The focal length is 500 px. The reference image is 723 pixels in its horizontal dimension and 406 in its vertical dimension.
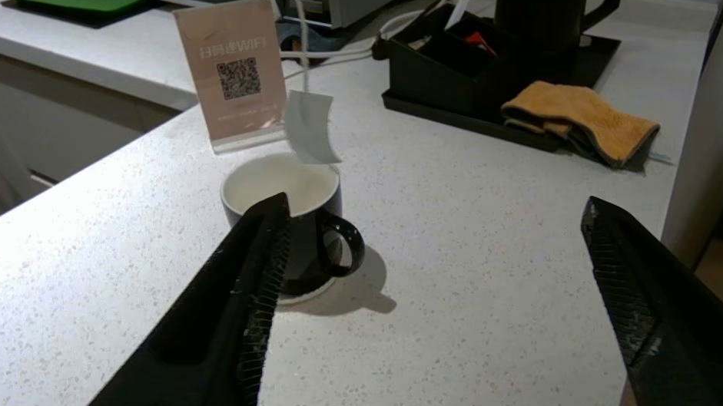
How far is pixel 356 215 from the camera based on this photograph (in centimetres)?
50.4

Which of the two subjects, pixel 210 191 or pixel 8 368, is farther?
pixel 210 191

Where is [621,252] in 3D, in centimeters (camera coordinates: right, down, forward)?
(5.8, 1.1, 10.7)

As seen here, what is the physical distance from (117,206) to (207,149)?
12.6 centimetres

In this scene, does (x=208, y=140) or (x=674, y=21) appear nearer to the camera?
(x=208, y=140)

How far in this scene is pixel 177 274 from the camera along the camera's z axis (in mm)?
452

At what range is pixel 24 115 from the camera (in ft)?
3.686

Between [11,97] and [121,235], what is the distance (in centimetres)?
82.8

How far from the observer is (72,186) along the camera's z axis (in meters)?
0.563

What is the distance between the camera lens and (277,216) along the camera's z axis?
12.4 centimetres

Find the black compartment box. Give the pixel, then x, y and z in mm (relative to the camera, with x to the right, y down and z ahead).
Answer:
(459, 61), at (126, -181, 646)

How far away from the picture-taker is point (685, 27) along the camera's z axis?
81.7cm

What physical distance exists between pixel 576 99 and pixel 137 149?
0.530 m

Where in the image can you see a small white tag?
(310, 127)

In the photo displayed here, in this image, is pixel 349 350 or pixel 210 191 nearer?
pixel 349 350

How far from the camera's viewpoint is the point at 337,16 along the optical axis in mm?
795

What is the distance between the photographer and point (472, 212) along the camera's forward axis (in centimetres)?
49.6

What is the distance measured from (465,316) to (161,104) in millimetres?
606

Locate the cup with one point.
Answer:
(289, 185)

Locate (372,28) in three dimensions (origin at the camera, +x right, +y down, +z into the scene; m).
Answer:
(0.021, -0.299, 0.879)
